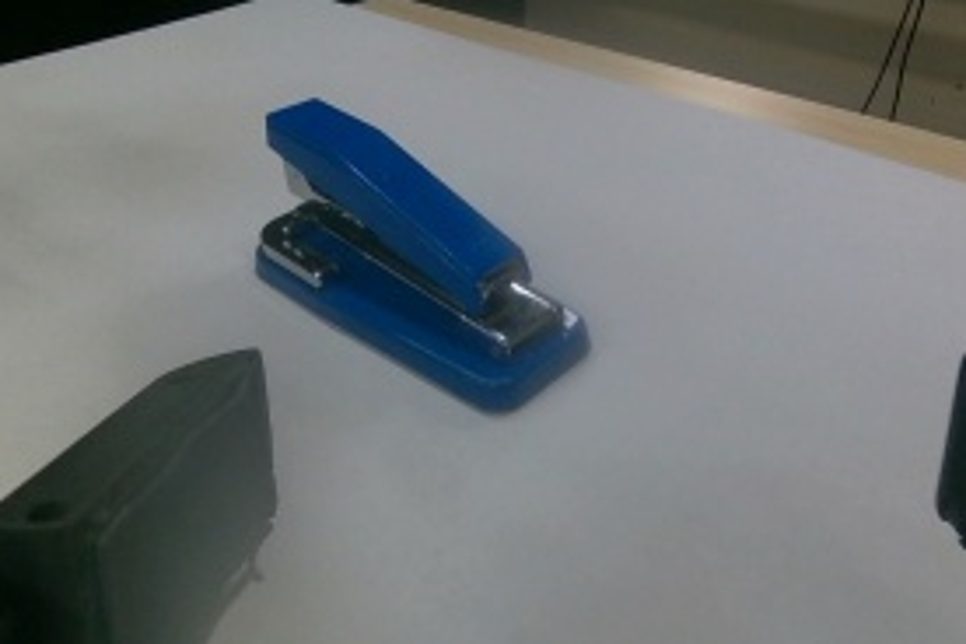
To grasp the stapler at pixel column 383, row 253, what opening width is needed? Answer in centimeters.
6

